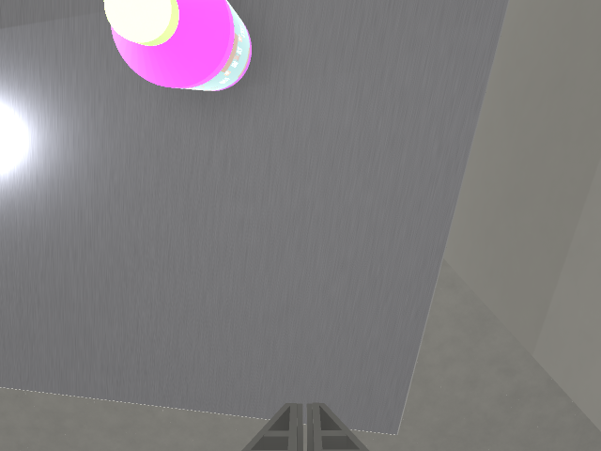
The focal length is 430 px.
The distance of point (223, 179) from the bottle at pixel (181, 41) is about 17.4 centimetres.
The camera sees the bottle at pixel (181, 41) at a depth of 22.0 centimetres.
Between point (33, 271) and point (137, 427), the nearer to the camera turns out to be point (33, 271).
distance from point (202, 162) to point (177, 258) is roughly 9.6 centimetres
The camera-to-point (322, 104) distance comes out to 36.8 centimetres.
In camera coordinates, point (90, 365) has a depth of 43.9 centimetres.
